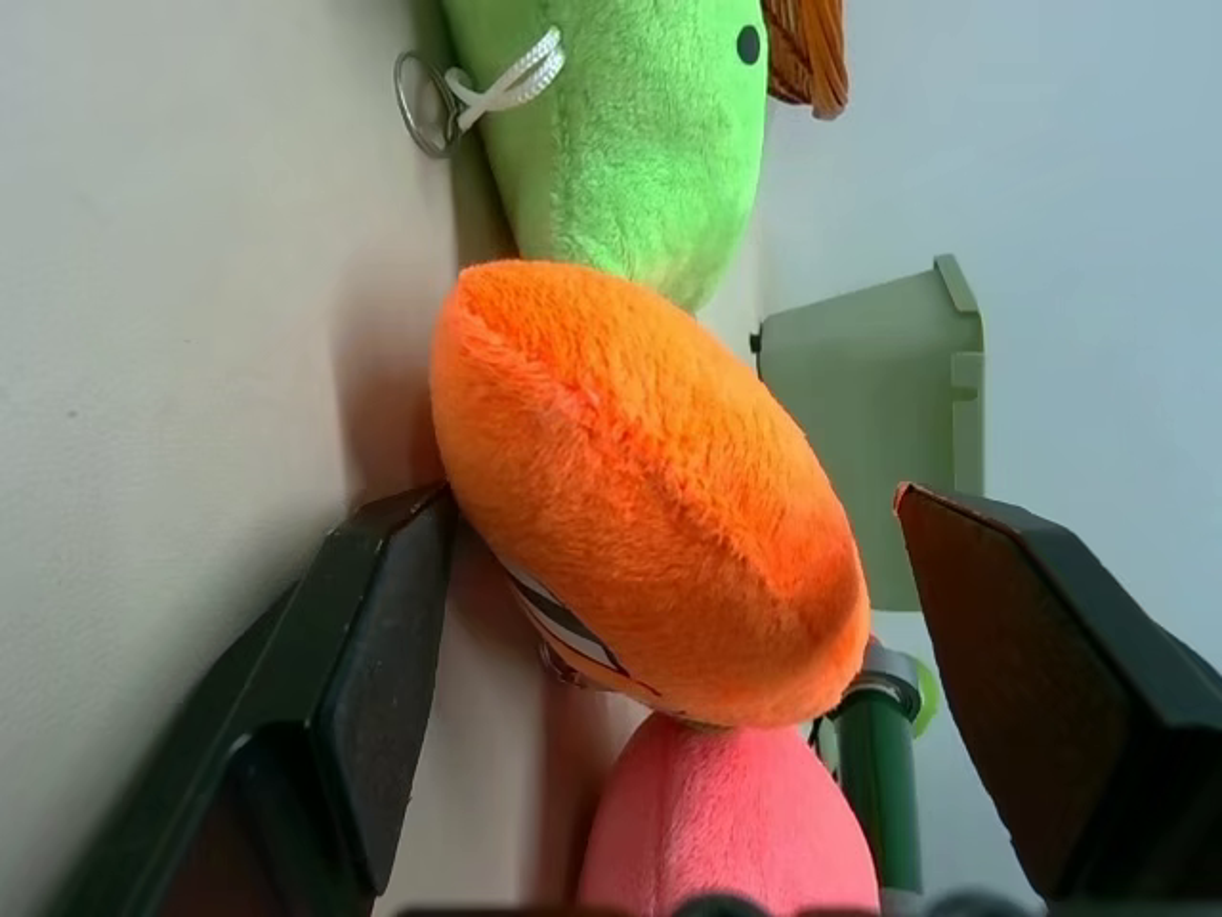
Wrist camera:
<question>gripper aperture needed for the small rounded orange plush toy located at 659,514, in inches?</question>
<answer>1.6 in</answer>
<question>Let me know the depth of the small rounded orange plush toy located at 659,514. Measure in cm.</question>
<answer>8.3 cm</answer>
